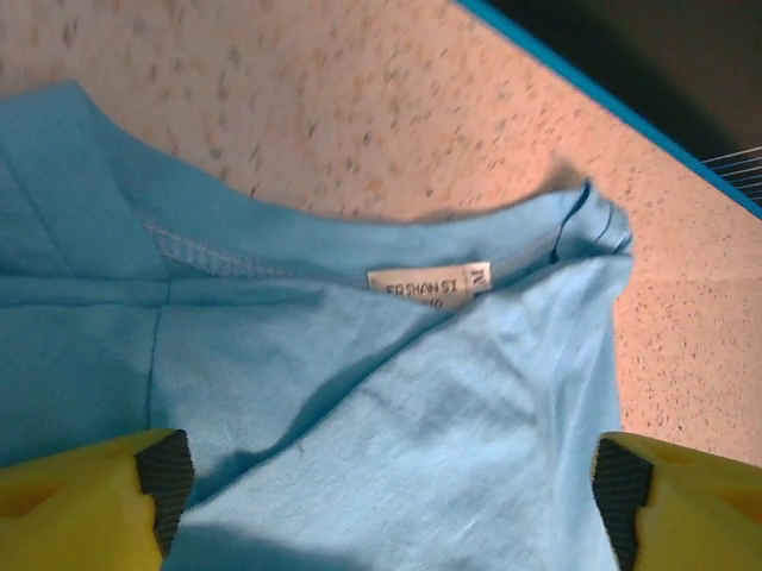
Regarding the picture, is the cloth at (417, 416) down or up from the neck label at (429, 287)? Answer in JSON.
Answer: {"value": "down"}
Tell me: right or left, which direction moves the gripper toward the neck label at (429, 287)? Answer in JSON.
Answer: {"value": "right"}
